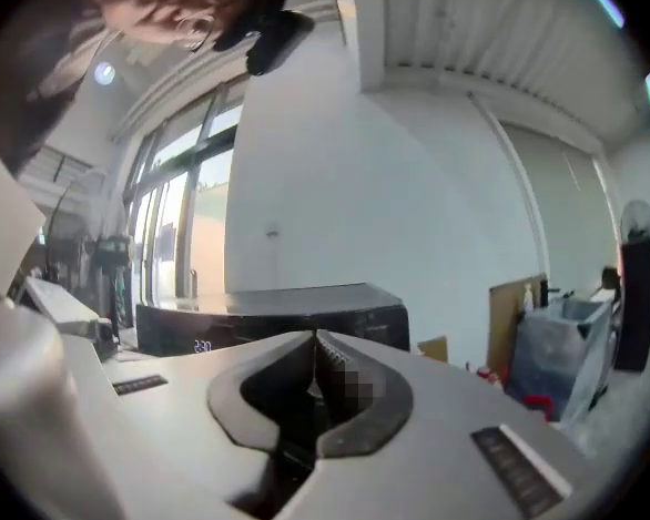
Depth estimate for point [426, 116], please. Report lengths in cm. Point [426, 116] sits about 96 cm away.
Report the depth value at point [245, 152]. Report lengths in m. That's 1.17 m.
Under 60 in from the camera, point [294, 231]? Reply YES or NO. YES
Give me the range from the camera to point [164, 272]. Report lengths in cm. 161 cm.
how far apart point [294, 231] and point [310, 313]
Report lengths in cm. Somewhere around 90 cm.
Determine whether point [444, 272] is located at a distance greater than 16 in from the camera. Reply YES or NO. YES
